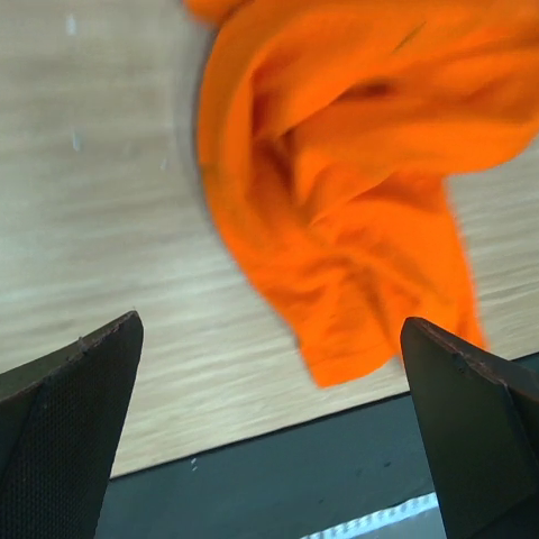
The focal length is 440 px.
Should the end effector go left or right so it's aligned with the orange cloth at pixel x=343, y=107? Right.
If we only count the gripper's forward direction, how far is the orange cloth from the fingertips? ~113 millimetres.
